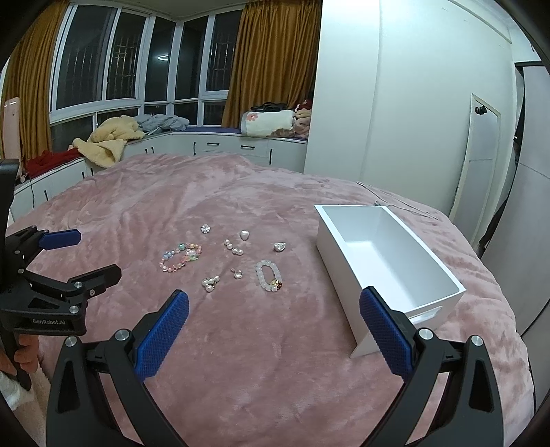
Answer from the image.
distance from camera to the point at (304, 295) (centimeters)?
The camera is 33.6 centimeters from the point at (304, 295).
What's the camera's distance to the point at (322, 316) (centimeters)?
I'd say 30.6 centimeters.
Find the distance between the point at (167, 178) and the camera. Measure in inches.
Around 23.0 inches.
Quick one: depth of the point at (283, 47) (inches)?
Looks like 63.5 inches.
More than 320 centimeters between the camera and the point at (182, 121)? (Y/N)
N
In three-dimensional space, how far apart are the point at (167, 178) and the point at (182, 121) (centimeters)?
Looks like 175.4 centimeters.
